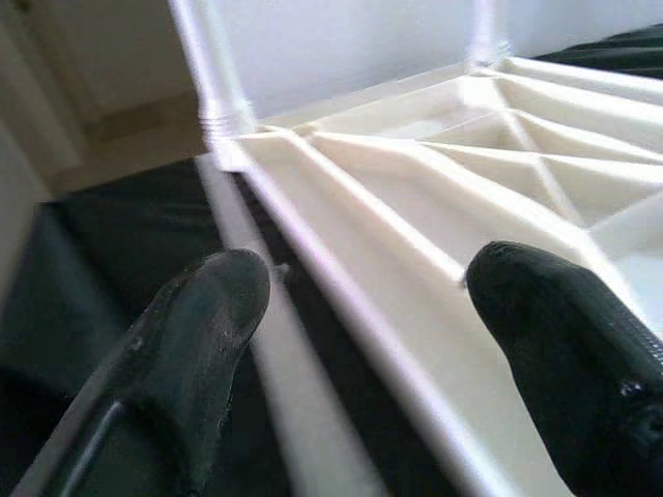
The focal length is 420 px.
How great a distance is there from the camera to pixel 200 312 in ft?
0.225

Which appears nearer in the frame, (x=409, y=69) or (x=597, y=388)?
(x=597, y=388)

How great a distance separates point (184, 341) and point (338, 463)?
179 mm

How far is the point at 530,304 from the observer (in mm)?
76

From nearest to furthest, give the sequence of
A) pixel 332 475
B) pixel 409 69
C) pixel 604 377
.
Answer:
pixel 604 377 → pixel 332 475 → pixel 409 69

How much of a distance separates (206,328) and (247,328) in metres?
0.020

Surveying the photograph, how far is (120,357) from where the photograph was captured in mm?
60

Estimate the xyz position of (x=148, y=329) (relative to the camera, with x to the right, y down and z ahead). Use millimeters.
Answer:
(-28, 12, 63)

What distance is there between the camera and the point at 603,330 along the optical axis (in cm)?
6.2

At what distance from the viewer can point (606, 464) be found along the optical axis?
0.061 meters

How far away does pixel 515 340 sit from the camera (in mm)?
83

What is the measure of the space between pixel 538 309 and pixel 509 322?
1.2 centimetres

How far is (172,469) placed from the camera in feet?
0.200

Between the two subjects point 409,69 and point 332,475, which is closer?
point 332,475

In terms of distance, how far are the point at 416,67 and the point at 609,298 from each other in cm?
49.0

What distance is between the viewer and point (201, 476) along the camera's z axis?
67 millimetres

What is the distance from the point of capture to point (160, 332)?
6.2 cm

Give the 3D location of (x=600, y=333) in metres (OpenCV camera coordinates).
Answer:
(0.038, 0.012, 0.062)

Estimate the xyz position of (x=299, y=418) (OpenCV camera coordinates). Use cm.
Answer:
(-2.2, 9.7, 24.2)

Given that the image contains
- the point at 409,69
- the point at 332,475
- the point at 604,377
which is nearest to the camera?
the point at 604,377
